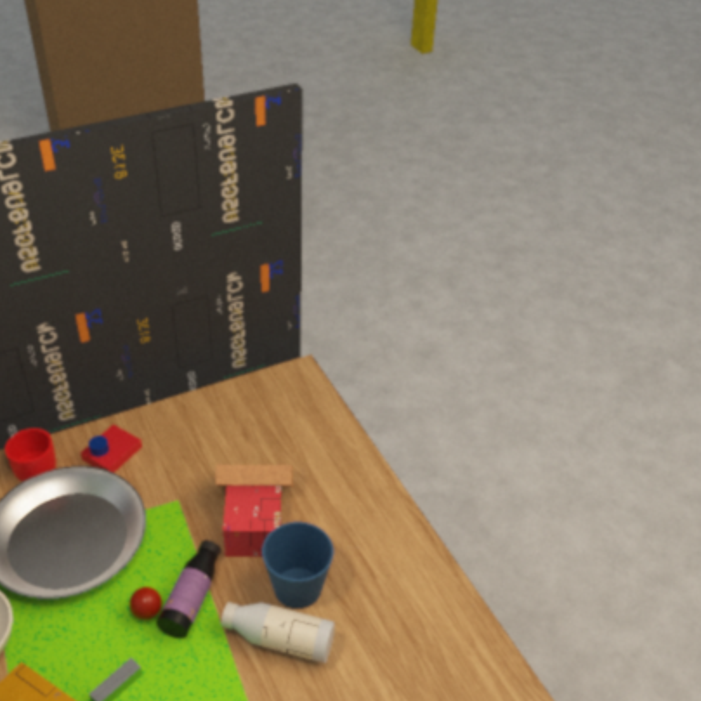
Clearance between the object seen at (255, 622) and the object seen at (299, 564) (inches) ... 0.7 inches
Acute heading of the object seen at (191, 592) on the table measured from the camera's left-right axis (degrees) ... 75 degrees
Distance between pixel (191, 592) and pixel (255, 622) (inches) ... 3.7 inches
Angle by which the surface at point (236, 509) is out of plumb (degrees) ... 90 degrees
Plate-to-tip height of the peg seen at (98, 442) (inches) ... 0.6 inches
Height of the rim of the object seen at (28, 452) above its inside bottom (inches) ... 1.7 inches
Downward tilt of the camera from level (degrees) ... 42 degrees
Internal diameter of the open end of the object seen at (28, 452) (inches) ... 2.3 inches
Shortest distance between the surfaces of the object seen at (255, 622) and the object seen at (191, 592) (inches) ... 1.4 inches
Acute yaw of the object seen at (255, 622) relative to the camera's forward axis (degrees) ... 78 degrees
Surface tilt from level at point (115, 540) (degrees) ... 1 degree
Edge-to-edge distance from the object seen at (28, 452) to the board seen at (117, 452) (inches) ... 1.4 inches
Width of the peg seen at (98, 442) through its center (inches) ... 1.1 inches
